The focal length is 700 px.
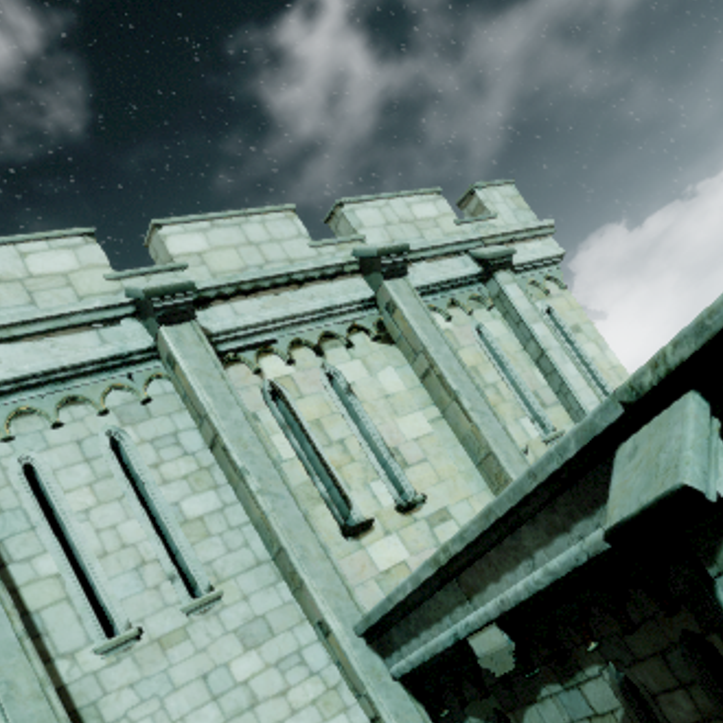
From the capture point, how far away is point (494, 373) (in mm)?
12285

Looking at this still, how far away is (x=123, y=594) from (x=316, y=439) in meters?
3.27

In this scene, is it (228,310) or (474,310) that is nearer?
(228,310)

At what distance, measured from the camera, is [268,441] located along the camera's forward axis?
33.0 ft

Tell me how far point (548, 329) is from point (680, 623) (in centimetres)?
879

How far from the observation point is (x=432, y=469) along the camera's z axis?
10.7 m

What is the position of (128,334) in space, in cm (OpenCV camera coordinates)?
(-298, -28, 1008)

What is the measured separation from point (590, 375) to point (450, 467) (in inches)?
159

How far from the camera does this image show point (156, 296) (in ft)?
31.9

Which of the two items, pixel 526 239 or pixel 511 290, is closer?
pixel 511 290

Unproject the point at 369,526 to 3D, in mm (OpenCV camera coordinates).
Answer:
(129, 2320, 9640)

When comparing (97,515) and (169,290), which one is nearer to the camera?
(97,515)

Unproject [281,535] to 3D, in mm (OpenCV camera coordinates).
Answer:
(-941, 2153, 8620)

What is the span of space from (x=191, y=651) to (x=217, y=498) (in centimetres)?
197

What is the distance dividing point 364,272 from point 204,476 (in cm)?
451

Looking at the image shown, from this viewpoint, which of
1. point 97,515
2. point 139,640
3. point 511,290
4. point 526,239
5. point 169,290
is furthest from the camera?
point 526,239

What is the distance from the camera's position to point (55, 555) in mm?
8311

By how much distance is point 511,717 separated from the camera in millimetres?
6625

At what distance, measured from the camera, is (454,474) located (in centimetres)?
1074

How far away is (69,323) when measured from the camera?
9779mm

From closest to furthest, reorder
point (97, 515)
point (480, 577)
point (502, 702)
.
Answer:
point (480, 577), point (502, 702), point (97, 515)

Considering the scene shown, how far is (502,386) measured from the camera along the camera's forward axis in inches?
479

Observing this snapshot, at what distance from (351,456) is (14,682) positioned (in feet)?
16.1
